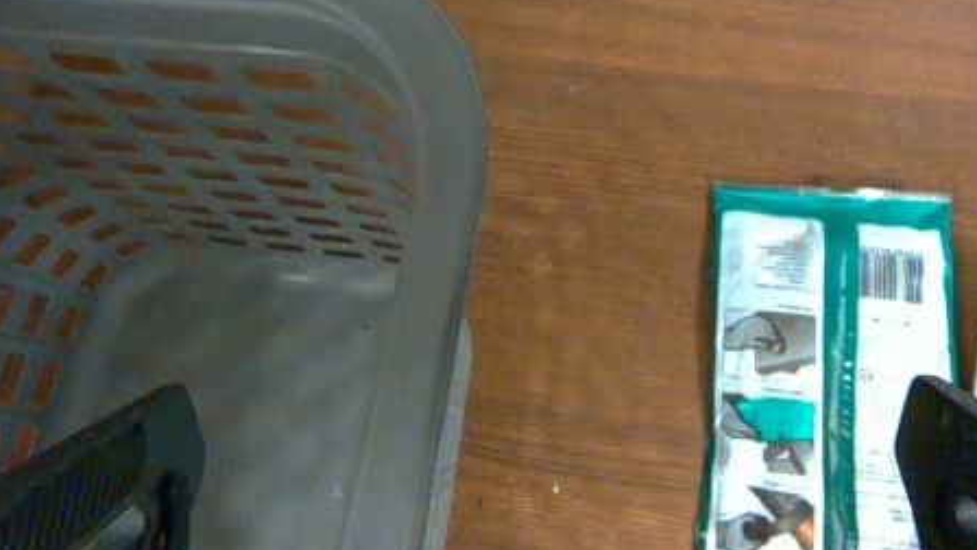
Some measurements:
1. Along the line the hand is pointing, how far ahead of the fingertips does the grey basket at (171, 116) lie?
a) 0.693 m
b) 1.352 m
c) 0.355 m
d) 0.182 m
d)
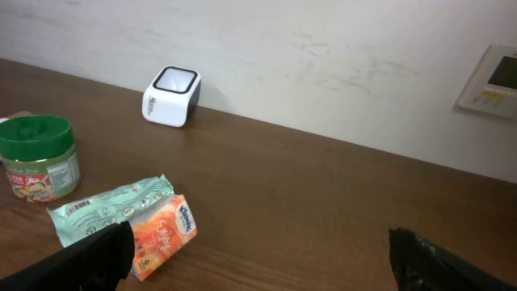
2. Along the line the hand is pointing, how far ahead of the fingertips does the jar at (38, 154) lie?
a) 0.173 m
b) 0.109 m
a)
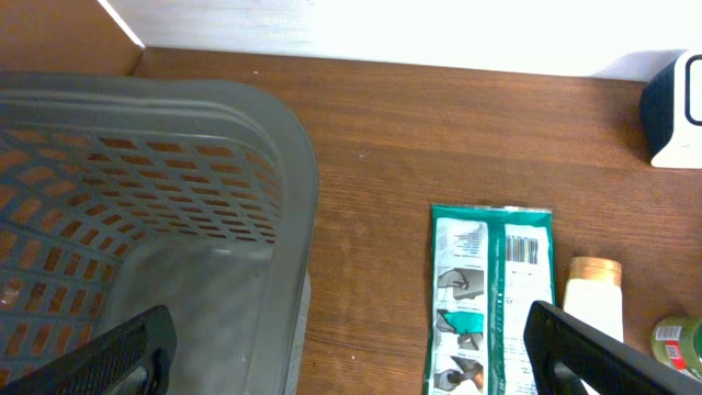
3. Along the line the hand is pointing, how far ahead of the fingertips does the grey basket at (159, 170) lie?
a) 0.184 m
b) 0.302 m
a)
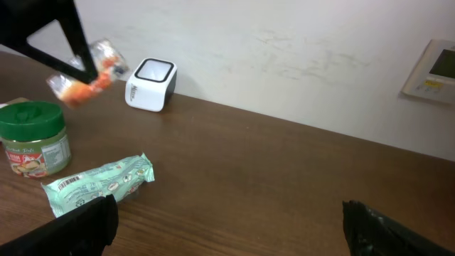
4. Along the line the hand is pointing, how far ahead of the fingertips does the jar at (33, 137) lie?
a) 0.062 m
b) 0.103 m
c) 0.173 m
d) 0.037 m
c)
